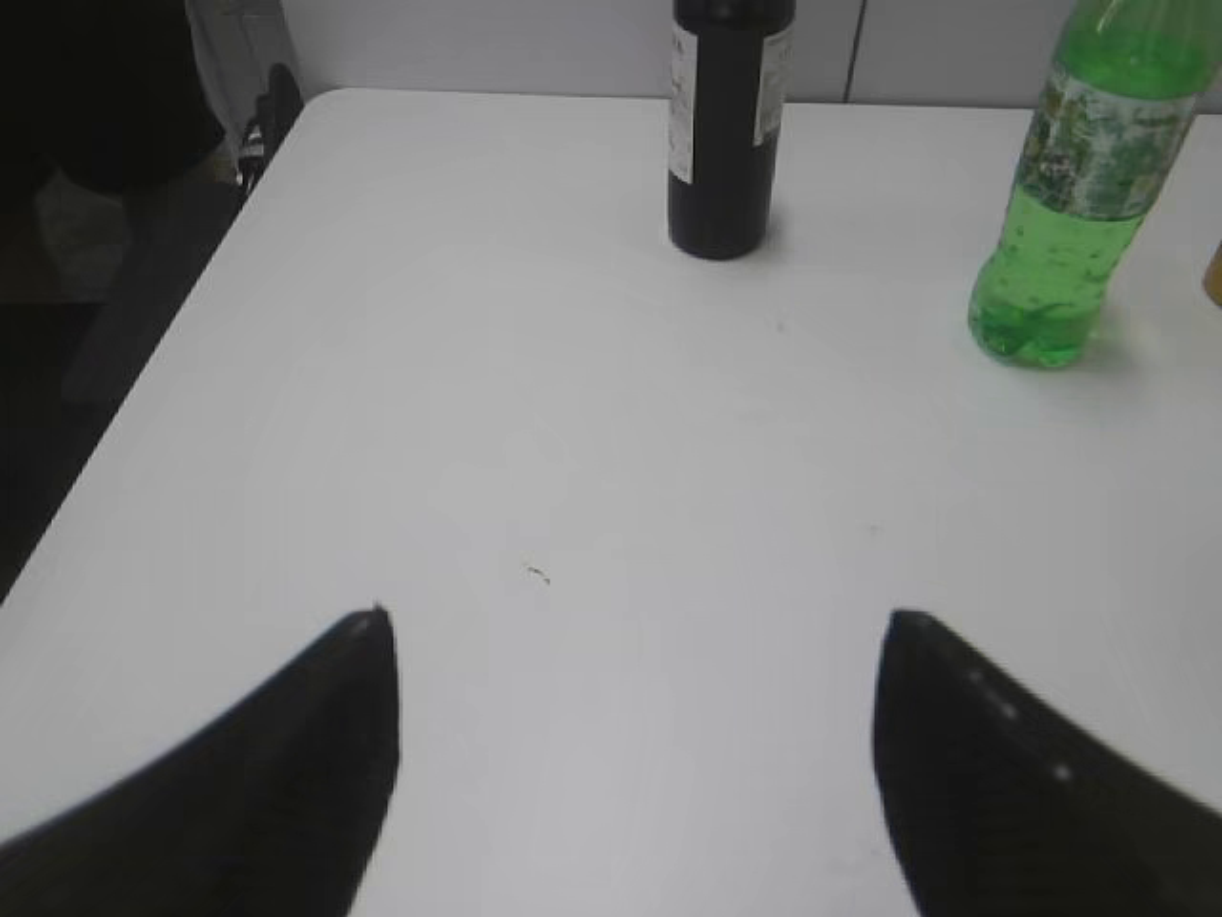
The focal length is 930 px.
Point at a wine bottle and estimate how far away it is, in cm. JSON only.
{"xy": [732, 42], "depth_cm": 43.2}
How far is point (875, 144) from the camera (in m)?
0.62
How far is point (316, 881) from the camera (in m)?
0.09
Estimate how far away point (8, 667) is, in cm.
34.7
